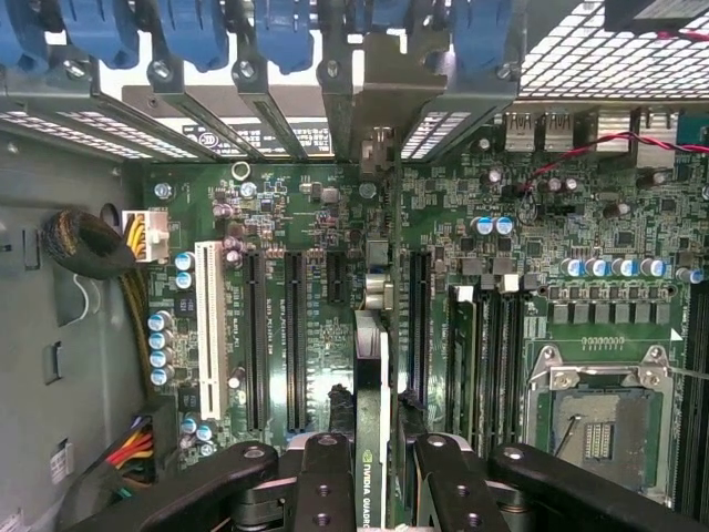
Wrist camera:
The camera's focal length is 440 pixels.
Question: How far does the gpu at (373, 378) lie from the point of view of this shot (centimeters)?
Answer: 13.8

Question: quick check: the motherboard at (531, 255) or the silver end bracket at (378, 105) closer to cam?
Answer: silver end bracket

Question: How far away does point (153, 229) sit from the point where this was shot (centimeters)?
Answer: 19.7

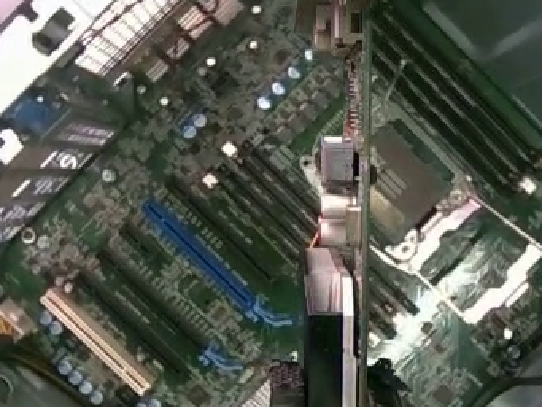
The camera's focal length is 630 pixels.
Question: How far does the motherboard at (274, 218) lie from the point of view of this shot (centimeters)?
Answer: 39.0

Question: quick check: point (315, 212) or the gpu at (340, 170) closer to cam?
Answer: gpu at (340, 170)

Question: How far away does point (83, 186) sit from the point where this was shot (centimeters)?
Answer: 39.8

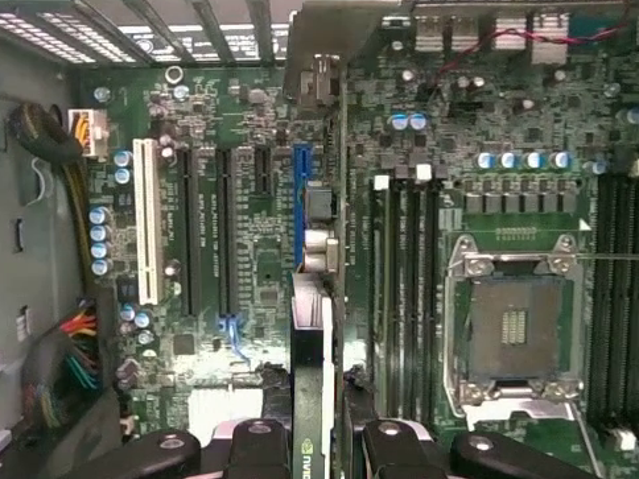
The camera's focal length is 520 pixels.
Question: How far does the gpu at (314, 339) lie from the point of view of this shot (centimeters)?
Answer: 13.3

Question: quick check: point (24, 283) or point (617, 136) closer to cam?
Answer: point (24, 283)

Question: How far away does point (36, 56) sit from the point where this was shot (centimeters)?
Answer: 22.9

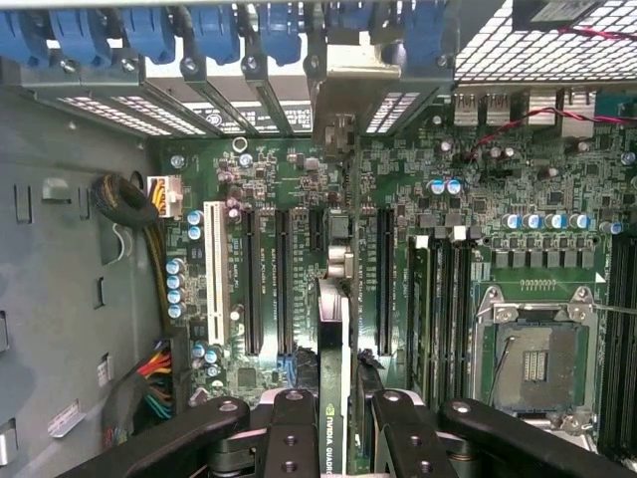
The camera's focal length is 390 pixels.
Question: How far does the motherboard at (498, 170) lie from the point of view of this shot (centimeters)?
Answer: 22.1

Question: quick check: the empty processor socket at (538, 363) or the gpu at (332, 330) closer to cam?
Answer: gpu

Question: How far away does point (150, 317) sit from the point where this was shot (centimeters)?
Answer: 23.7

